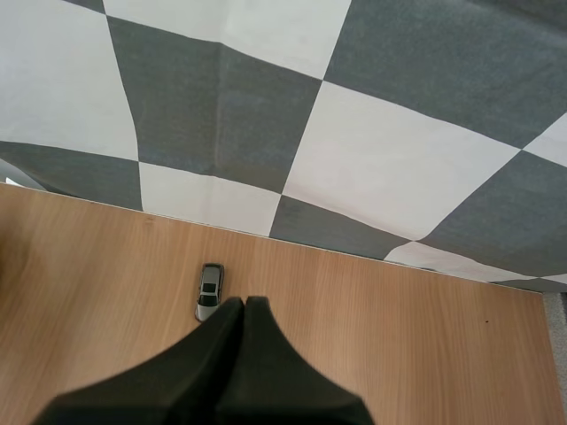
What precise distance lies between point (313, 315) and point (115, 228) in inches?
10.13

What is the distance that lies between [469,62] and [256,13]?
0.450 ft

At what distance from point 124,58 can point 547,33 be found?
10.95 inches

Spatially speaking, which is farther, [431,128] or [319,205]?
[319,205]

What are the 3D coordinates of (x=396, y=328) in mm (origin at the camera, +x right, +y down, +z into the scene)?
(138, 141, 426)

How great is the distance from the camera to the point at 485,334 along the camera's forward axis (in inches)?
17.51

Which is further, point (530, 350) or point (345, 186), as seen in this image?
point (530, 350)

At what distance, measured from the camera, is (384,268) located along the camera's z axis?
0.455 metres

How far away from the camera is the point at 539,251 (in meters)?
0.346

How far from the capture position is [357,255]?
0.460 metres

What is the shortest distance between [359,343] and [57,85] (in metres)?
0.407

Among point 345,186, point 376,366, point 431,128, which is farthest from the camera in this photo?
point 376,366

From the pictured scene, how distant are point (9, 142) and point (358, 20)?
1.189 feet

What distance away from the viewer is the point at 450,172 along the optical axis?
0.949ft

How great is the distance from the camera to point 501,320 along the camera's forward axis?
0.457m

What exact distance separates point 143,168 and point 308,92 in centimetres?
20.9

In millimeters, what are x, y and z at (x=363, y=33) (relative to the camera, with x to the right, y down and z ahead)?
(49, -114, 213)

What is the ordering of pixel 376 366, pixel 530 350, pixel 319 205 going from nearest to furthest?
pixel 319 205, pixel 376 366, pixel 530 350

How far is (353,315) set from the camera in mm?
422

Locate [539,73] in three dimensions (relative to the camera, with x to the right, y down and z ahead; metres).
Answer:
(0.154, -0.087, 0.206)

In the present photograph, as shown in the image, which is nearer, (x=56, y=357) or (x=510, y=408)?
(x=56, y=357)

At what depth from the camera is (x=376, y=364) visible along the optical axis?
405mm

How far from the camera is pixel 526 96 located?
0.220m
